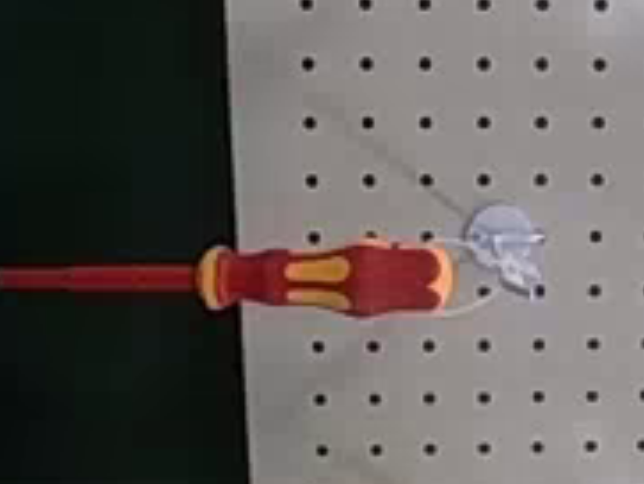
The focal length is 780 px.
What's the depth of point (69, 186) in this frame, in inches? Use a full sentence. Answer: Point (69, 186) appears at a camera distance of 17 inches.
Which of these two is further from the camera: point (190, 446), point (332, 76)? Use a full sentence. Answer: When point (190, 446) and point (332, 76) are compared by camera distance, the farther is point (190, 446).
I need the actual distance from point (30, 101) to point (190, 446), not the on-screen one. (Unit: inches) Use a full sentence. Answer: distance from point (30, 101) to point (190, 446) is roughly 8 inches
